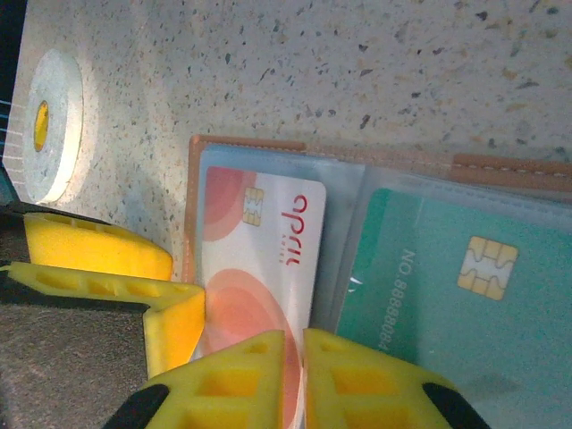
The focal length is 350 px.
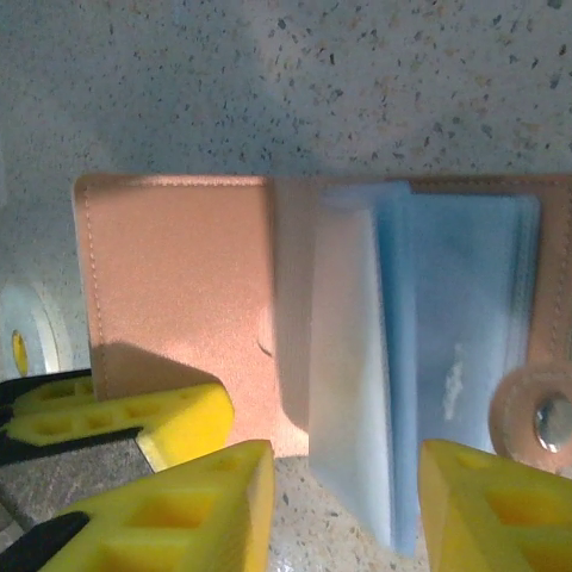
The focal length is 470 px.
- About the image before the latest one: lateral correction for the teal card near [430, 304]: right
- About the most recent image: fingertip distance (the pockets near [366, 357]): 29 mm
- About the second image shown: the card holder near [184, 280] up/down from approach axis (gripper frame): up 10 mm
